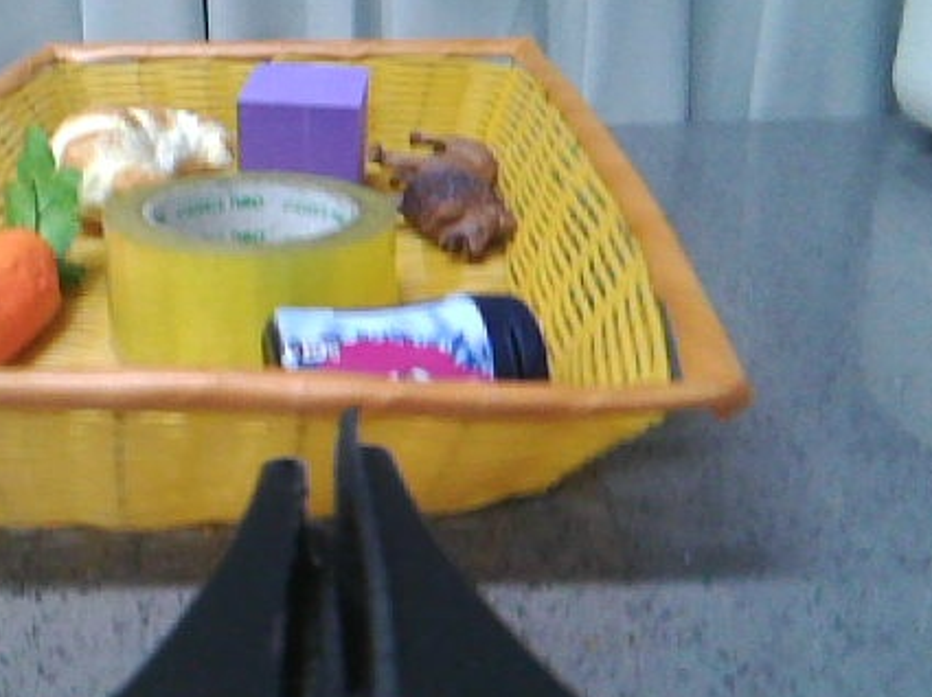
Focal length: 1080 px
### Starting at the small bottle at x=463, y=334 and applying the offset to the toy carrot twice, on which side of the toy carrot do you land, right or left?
left

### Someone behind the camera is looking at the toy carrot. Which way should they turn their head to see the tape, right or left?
right

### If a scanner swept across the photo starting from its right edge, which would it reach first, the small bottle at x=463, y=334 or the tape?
the small bottle

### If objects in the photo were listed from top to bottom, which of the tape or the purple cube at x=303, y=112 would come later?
the tape

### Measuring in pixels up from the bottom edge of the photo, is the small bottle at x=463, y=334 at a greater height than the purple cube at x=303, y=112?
no

